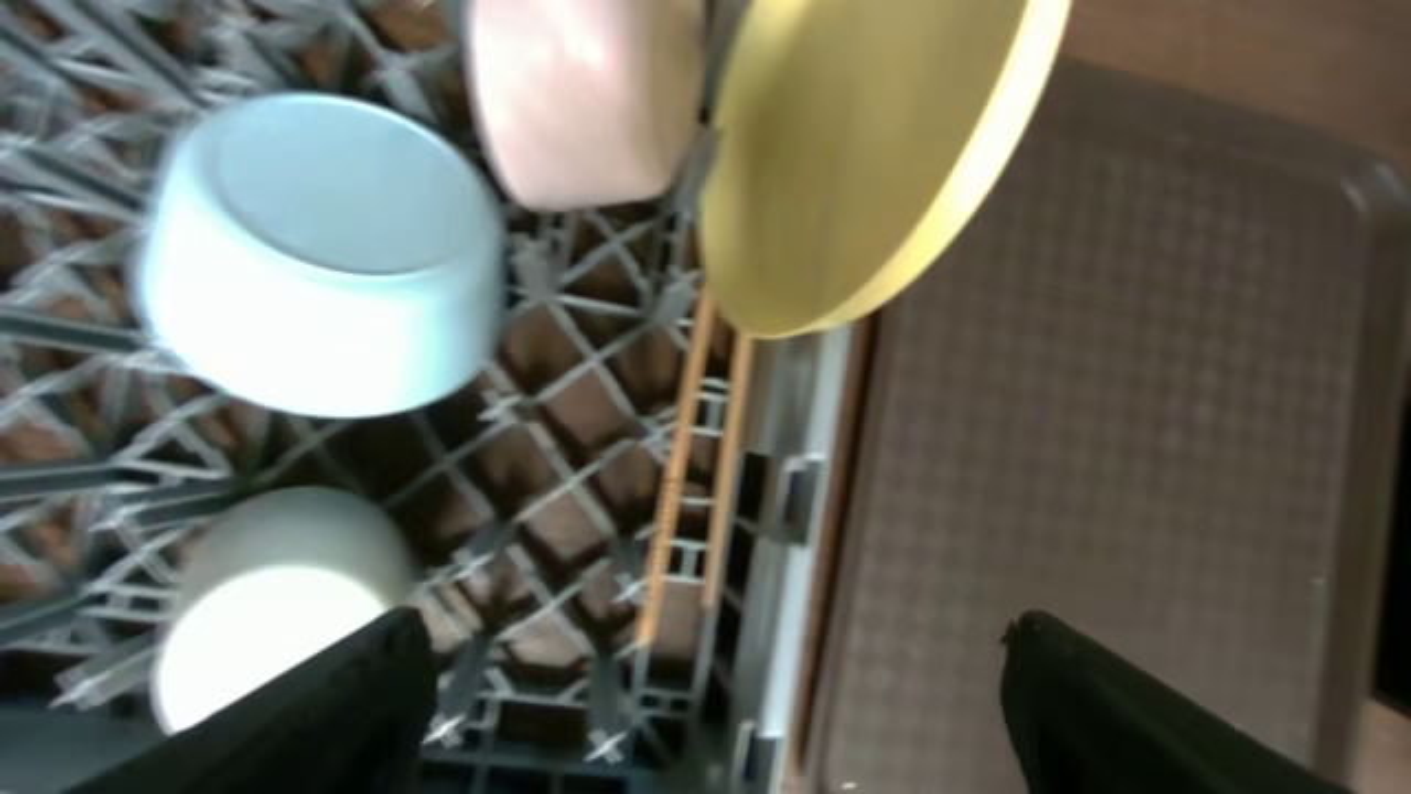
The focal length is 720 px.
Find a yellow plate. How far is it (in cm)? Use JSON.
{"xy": [878, 91], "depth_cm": 24.8}
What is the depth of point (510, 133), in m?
0.223
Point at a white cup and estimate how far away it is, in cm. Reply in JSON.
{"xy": [320, 263], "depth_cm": 20.4}
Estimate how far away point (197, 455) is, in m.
0.296
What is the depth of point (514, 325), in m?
0.322
